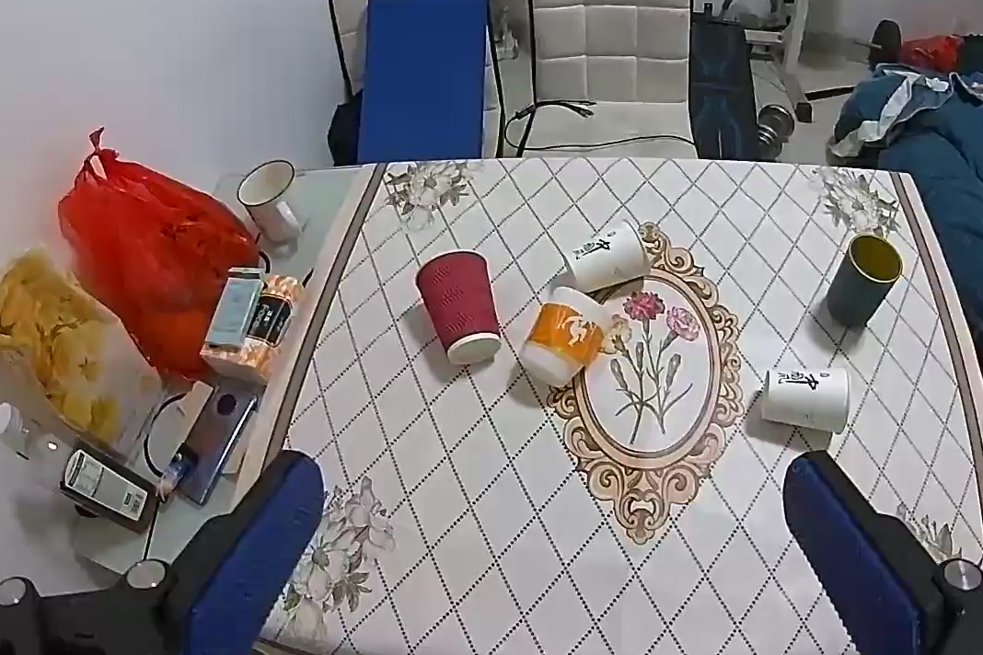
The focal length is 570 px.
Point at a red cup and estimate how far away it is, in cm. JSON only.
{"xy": [456, 293], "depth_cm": 61.9}
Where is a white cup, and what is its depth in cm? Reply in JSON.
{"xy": [261, 193], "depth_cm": 75.5}
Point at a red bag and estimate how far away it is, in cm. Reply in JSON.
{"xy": [155, 247], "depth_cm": 58.5}
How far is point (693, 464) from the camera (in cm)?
55.6
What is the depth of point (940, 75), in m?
1.574
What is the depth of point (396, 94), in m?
1.241
